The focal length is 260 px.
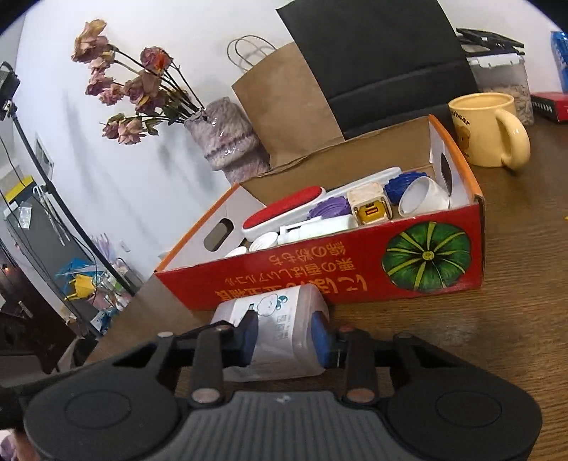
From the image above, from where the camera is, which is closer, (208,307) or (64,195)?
(208,307)

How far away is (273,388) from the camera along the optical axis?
0.160 meters

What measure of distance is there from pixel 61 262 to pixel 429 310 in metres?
3.000

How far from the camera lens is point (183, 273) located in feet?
0.855

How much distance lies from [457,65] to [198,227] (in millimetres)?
461

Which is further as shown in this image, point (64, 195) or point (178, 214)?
point (64, 195)

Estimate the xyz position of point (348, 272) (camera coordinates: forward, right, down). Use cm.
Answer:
(17.8, 4.4, 1.2)

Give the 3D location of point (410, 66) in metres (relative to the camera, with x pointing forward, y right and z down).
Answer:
(0.290, 0.190, -0.286)

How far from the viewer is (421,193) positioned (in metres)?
0.212

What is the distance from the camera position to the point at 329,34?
0.306m

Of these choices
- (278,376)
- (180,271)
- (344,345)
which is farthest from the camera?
(180,271)

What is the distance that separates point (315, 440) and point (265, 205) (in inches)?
17.09

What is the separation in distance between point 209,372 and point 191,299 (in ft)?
0.822

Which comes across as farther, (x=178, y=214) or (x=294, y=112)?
(x=178, y=214)

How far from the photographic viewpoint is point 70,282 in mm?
1877

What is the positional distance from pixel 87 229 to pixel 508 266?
237.8cm

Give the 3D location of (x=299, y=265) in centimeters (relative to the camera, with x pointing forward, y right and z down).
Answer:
(18.9, 1.1, 0.7)

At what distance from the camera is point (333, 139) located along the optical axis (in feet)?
1.508

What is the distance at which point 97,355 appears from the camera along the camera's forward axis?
38.6 cm

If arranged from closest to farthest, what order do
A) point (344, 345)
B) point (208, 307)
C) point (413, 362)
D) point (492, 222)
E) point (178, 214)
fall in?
point (413, 362) → point (344, 345) → point (492, 222) → point (208, 307) → point (178, 214)

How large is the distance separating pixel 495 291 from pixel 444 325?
46 mm

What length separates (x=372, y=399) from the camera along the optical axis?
0.179 feet

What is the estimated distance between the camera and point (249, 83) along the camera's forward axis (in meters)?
0.485
